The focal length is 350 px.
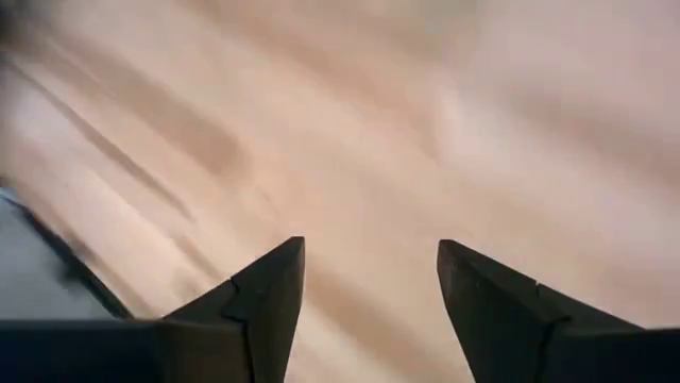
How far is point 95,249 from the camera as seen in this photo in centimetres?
42.3

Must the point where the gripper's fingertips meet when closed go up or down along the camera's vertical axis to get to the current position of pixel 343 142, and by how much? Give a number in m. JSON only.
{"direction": "up", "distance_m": 0.066}

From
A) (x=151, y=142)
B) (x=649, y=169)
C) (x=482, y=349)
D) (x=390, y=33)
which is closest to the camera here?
(x=482, y=349)

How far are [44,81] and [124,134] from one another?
0.615ft

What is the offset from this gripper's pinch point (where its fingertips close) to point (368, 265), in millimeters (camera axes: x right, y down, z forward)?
(13, 45, 194)

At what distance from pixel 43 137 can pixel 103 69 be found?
13.8 centimetres

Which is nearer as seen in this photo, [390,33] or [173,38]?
[390,33]

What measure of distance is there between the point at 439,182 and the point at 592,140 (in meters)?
0.113

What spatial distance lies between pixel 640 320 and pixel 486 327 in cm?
23.8

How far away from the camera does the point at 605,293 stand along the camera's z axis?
0.242 metres

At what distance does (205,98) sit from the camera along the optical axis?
1.249 feet

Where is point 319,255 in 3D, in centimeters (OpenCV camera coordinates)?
(-2.0, 5.8, 32.0)

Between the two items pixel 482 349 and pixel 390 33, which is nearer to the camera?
pixel 482 349

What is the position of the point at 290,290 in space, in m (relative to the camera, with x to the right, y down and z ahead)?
(-0.013, 0.025, 0.090)

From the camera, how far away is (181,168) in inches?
15.17

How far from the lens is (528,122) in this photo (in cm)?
26.7

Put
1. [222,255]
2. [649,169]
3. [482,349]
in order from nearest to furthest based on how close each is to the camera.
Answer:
[482,349] < [649,169] < [222,255]

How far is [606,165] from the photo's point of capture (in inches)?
9.74

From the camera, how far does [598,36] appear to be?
10.03 inches

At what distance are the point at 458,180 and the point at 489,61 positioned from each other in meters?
0.100

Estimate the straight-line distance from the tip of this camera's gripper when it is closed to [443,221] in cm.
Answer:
19.0

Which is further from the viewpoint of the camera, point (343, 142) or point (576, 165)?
point (343, 142)

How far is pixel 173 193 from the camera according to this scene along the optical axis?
1.267ft

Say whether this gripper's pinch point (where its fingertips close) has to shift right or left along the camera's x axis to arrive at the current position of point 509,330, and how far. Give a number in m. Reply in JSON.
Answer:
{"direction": "right", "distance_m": 0.023}

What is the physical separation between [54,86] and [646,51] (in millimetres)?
659

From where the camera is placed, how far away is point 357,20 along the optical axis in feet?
1.061

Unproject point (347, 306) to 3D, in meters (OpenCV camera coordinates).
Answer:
(0.006, 0.101, 0.307)
